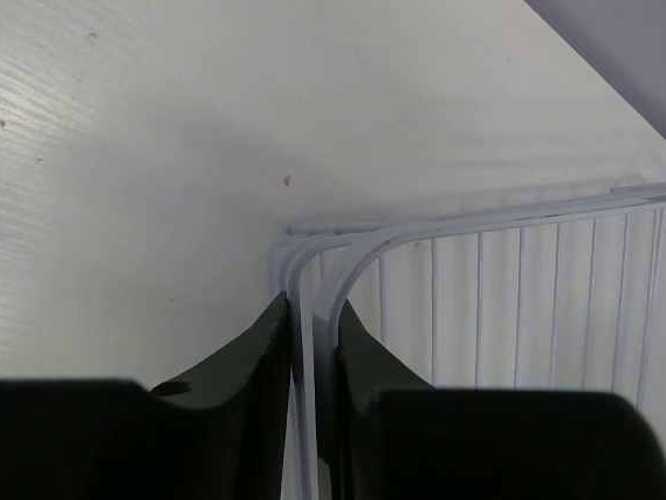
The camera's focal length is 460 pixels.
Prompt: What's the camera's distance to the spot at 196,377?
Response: 8.1 cm.

